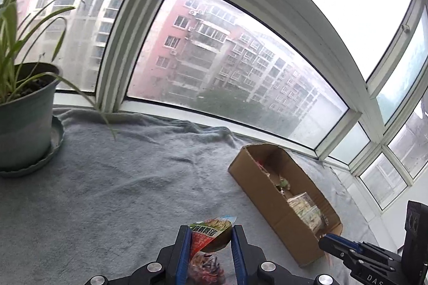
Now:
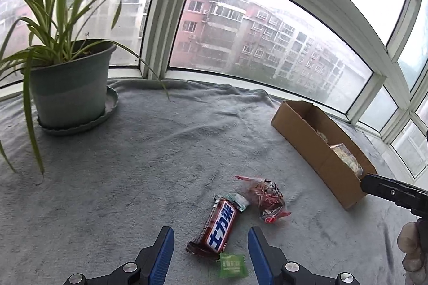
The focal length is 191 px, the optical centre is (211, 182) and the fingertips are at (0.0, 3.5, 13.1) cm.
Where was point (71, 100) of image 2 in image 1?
[11, 142]
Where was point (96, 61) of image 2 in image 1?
[36, 99]
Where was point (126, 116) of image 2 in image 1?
[69, 159]
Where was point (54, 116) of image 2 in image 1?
out of view
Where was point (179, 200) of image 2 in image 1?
[111, 271]
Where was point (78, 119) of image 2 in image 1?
[20, 162]
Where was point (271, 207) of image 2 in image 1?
out of view
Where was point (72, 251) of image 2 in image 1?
out of view
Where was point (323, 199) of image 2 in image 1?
[275, 260]
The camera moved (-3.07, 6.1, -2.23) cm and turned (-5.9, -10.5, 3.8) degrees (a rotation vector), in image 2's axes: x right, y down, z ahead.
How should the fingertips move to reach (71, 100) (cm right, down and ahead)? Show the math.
Match in image 1: (11, 142)
Lens distortion: too large to triangulate
Depth ~ 18.3 cm
Right of the camera ~ -18.4 cm
Down from the camera ~ -10.8 cm
From the fingertips = (right, down, depth) - fingertips = (-18.4, -10.8, 18.3) - (0.0, 3.5, 13.1) = (-18.4, -14.3, 5.2) cm
Would closing now pinch that exact spot? no
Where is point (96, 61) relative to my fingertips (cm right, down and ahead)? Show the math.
Match in image 1: (36, 99)
Lens distortion: too large to triangulate
Depth ~ 16.8 cm
Right of the camera ~ -14.1 cm
Down from the camera ~ -15.0 cm
From the fingertips = (right, down, depth) - fingertips = (-14.1, -15.0, 16.8) - (0.0, 3.5, 13.1) = (-14.1, -18.5, 3.7) cm
Would closing now pinch that exact spot? no
